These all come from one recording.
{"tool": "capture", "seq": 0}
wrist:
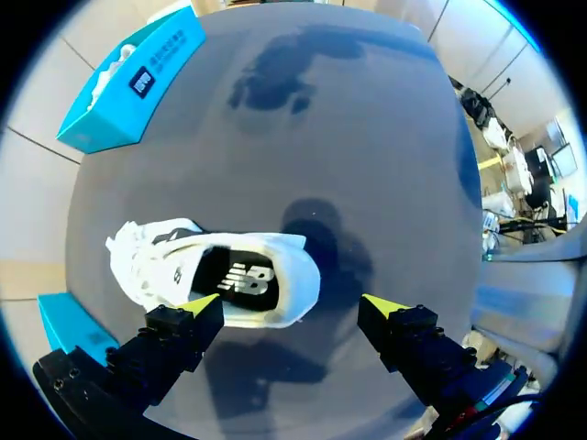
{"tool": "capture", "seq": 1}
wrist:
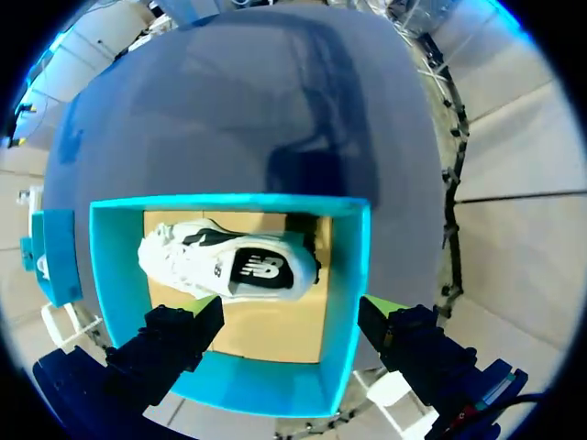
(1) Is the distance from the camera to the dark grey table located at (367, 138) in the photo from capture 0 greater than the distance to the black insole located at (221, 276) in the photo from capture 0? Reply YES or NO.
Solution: YES
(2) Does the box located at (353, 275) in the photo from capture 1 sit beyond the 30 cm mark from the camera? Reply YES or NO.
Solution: NO
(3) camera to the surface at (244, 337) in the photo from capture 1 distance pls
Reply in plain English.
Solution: The surface at (244, 337) in the photo from capture 1 sits about 30.4 cm away.
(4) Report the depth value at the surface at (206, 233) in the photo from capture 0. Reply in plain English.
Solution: Its depth is about 23.3 cm.
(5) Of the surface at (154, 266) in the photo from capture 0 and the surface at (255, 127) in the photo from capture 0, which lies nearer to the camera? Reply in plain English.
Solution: Closer: the surface at (154, 266) in the photo from capture 0
